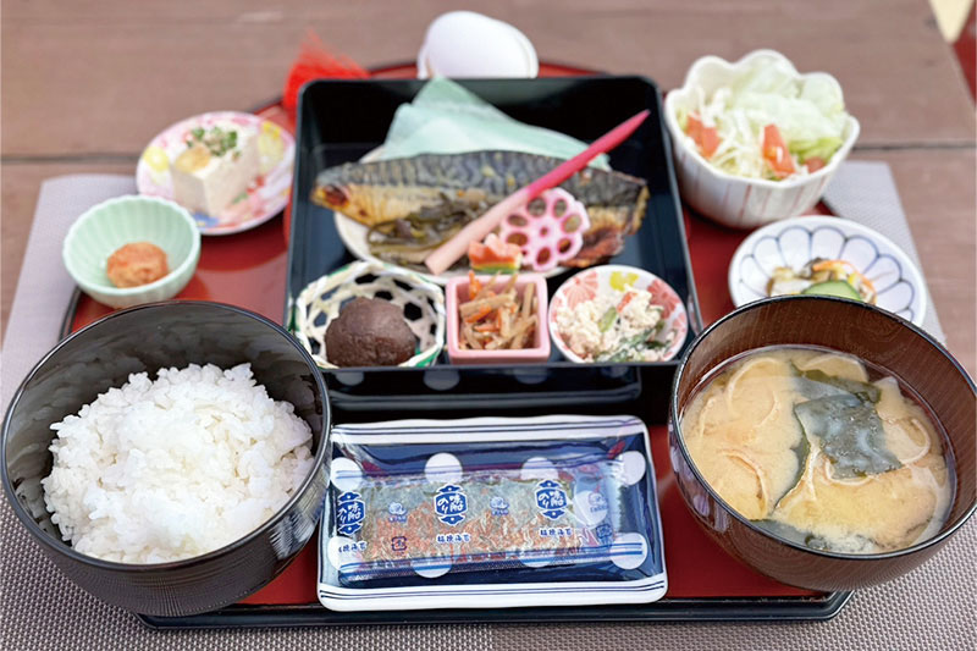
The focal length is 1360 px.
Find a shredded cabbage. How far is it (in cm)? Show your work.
Location: (778, 108)
Opposite edges: (679, 125), (845, 112)
Apparent size = sqrt((845 - 679)^2 + (125 - 112)^2) = 167 px
True size ≈ 9.7 cm
Depth = focal length * true size / apparent size = 1360 * 9.7 / 167 = 79.0 cm
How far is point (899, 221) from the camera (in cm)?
80.8
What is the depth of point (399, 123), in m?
0.807
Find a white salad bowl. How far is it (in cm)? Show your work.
Location: (730, 187)
Opposite edges: (686, 75), (791, 216)
Apparent size = sqrt((791 - 686)^2 + (216 - 75)^2) = 176 px
True size ≈ 10.0 cm
Depth = focal length * true size / apparent size = 1360 * 10.0 / 176 = 77.3 cm
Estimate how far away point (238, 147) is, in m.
0.793
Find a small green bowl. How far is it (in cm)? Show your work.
Location: (126, 231)
Opposite edges: (61, 257), (199, 237)
Apparent size = sqrt((199 - 61)^2 + (257 - 237)^2) = 139 px
True size ≈ 7.8 cm
Depth = focal length * true size / apparent size = 1360 * 7.8 / 139 = 76.3 cm
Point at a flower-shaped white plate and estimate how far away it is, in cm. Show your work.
Location: (829, 247)
Opposite edges: (737, 249), (920, 274)
Apparent size = sqrt((920 - 737)^2 + (274 - 249)^2) = 185 px
True size ≈ 10.3 cm
Depth = focal length * true size / apparent size = 1360 * 10.3 / 185 = 75.7 cm
